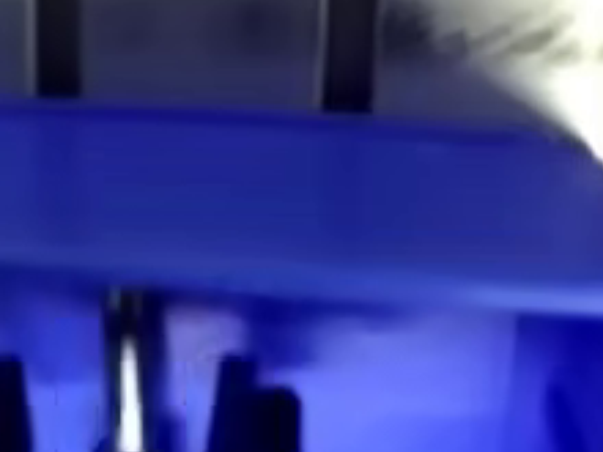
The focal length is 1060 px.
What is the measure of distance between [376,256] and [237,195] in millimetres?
26

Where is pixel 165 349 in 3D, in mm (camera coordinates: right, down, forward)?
(-25, 23, 194)

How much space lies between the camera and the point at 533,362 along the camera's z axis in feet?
0.617

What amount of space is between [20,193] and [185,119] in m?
0.044

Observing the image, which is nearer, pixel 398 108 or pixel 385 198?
pixel 385 198

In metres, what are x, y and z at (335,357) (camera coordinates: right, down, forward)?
(0.006, 0.024, 0.193)

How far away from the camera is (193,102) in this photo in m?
0.178

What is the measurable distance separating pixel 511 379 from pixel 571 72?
0.058 metres

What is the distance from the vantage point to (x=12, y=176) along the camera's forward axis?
0.448 ft

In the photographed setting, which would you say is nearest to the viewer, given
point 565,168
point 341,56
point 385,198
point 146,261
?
point 146,261

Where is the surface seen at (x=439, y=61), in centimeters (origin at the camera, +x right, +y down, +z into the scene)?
(2.3, -2.8, 17.5)

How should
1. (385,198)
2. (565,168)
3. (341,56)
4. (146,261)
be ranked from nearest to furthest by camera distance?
(146,261) → (385,198) → (565,168) → (341,56)

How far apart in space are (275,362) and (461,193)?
0.067 meters

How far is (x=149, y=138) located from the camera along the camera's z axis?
0.157 meters

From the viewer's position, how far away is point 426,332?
0.628 ft

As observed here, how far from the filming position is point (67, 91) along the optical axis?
0.184 m

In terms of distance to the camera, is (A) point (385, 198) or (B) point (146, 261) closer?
(B) point (146, 261)

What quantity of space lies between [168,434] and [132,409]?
0.016 metres

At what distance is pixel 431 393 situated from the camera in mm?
195

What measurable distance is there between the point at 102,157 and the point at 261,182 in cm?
2.5

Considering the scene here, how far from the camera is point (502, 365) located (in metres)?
0.192

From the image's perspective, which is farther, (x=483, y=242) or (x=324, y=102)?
(x=324, y=102)

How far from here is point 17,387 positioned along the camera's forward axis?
16.5cm
